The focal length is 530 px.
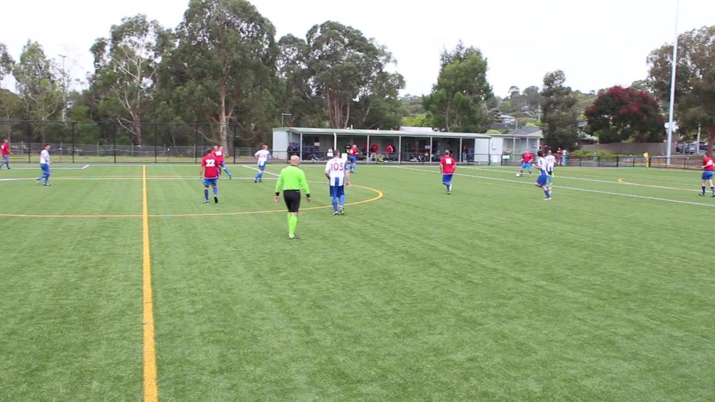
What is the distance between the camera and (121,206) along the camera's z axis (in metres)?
15.7

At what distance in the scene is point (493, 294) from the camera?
22.7 ft

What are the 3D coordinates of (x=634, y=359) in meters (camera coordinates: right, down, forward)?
(2.55, 1.46, 4.91)

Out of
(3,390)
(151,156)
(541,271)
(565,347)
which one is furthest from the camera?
(151,156)

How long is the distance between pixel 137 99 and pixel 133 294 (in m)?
71.4

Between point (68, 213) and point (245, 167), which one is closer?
point (68, 213)

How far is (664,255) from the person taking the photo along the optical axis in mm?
9609

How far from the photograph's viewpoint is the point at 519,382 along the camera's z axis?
14.4ft

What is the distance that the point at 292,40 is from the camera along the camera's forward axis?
7931cm

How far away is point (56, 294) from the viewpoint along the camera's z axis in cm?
669

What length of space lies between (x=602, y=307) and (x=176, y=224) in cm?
930

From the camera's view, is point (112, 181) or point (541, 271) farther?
point (112, 181)

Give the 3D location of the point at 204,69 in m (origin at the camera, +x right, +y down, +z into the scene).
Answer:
(-17.24, -14.87, 60.25)

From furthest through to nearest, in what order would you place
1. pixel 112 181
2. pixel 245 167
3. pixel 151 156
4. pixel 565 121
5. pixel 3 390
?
1. pixel 565 121
2. pixel 151 156
3. pixel 245 167
4. pixel 112 181
5. pixel 3 390

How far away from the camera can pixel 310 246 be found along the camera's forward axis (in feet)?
32.9

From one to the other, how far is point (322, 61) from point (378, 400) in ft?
242

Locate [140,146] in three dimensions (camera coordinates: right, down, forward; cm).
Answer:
(-2153, -537, 5297)

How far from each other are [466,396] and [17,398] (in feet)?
11.3

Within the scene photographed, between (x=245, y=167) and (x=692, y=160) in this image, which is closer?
(x=245, y=167)

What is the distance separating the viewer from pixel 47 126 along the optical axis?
196 feet

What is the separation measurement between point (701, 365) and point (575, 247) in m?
5.58

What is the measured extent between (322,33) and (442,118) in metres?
20.9

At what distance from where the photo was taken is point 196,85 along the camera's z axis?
6041 cm
